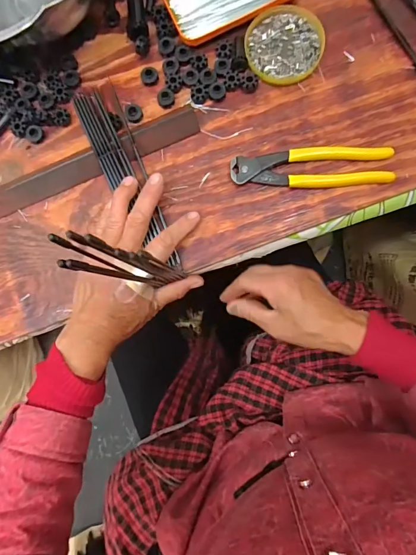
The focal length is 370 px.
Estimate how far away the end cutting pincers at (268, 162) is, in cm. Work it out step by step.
Edges: (229, 174), (395, 174)
Real span ≈ 17.2 cm
Span in the image = 395 - 229 = 166 px
Depth = focal length * real span / span in the image = 370 * 17.2 / 166 = 38.3 cm
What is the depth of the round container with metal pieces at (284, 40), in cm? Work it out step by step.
Edges: (284, 5), (284, 86)
Real span ≈ 8.8 cm
Span in the image = 86 - 5 = 81 px
Depth = focal length * real span / span in the image = 370 * 8.8 / 81 = 40.2 cm
